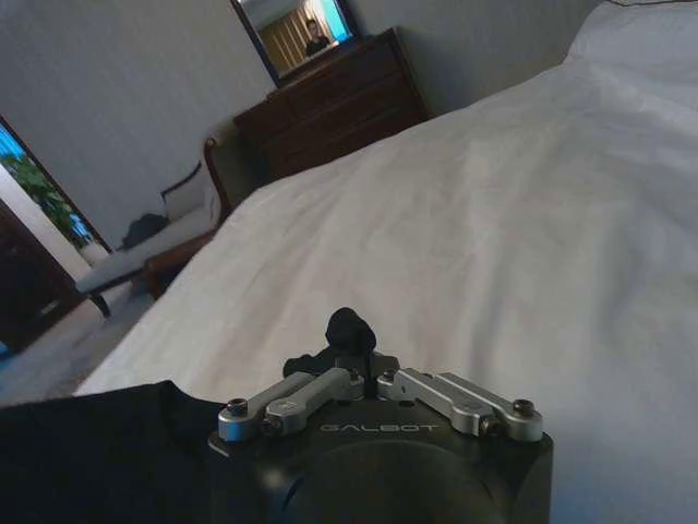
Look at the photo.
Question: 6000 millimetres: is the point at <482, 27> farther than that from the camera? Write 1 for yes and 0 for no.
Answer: 0

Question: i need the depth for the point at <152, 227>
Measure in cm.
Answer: The range from the camera to the point at <152, 227> is 362.6 centimetres.

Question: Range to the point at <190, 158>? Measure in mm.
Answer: Measured from the camera, the point at <190, 158> is 3520 millimetres away.

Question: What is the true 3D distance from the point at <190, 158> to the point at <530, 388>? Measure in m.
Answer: The point at <190, 158> and the point at <530, 388> are 3.639 metres apart.

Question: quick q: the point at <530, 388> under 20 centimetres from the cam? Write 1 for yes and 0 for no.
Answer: 0

